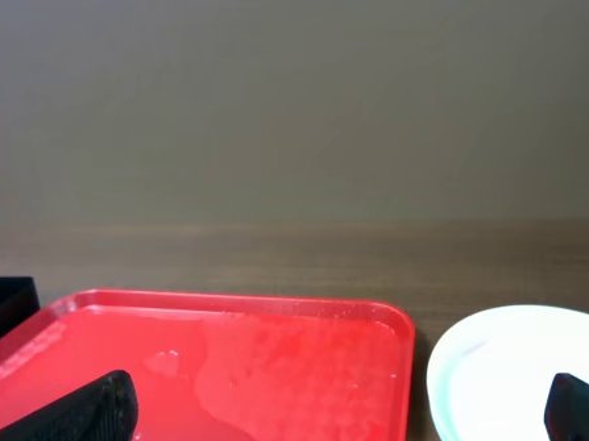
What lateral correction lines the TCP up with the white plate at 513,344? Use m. About 0.138 meters right, I think.
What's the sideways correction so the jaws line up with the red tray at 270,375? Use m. 0.061 meters left or so.
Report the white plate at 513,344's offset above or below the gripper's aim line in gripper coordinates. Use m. It's 0.153 meters down in the gripper's frame.
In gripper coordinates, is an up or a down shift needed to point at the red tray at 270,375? Go down.
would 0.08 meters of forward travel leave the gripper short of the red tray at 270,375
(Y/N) Y.
